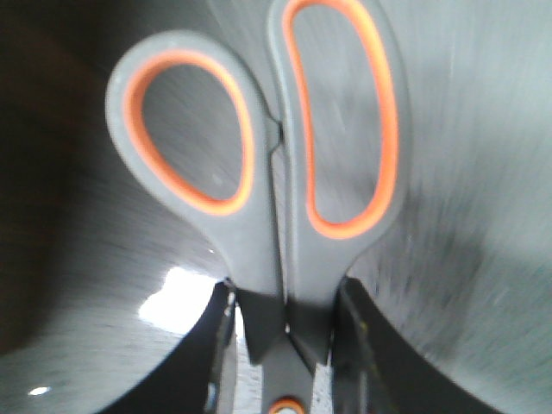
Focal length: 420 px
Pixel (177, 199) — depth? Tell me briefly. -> It's roughly 9.4cm from the lens.
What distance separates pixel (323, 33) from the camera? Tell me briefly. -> Depth: 27.4cm.
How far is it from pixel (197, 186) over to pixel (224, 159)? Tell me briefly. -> Somewhere around 2.4cm.
